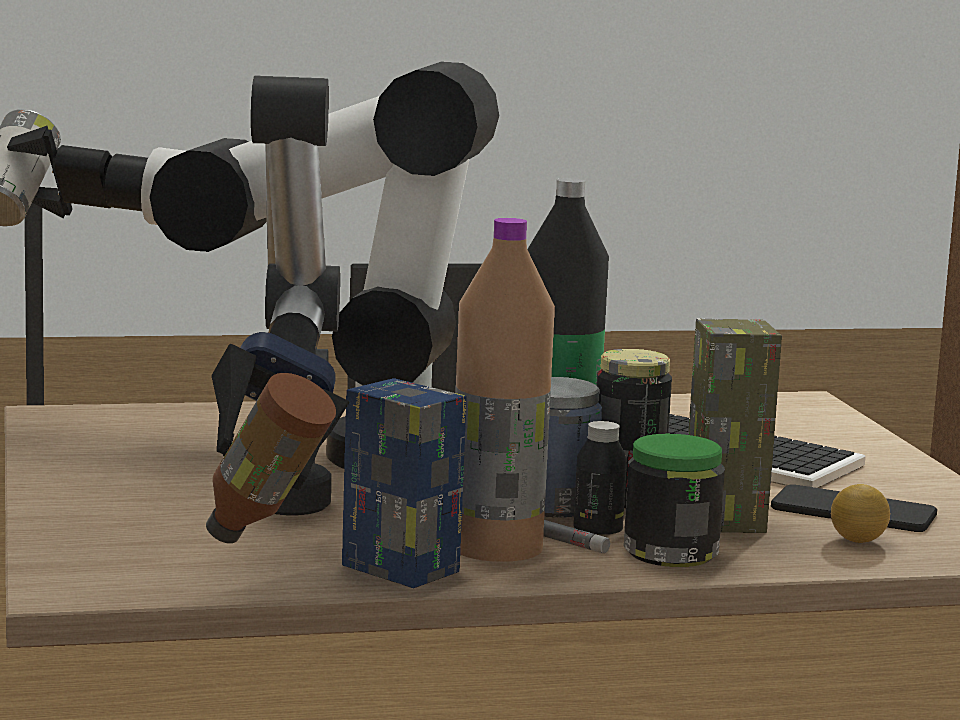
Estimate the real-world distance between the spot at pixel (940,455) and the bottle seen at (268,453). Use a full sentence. The Euclidean distance from the spot at pixel (940,455) to the bottle seen at (268,453) measures 3.76 m.
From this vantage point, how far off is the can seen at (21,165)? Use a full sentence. In this image, the depth of the can seen at (21,165) is roughly 2.14 m.
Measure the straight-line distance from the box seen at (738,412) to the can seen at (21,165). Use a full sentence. Taking depth into account, the box seen at (738,412) and the can seen at (21,165) are 0.81 m apart.
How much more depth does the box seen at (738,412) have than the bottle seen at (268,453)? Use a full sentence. The range offset of the box seen at (738,412) beyond the bottle seen at (268,453) is 0.37 m.
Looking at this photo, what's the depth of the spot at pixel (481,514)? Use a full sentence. The distance between the lens and the spot at pixel (481,514) is 1.84 m.
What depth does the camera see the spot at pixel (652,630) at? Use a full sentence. From the lens, the spot at pixel (652,630) is about 3.98 m away.
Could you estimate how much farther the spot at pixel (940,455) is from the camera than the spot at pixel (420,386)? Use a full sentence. The distance from the camera to the spot at pixel (940,455) minus the distance to the spot at pixel (420,386) comes out to 3.28 m.
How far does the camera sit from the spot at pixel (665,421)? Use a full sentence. The spot at pixel (665,421) lies at roughly 2.02 m from the camera.
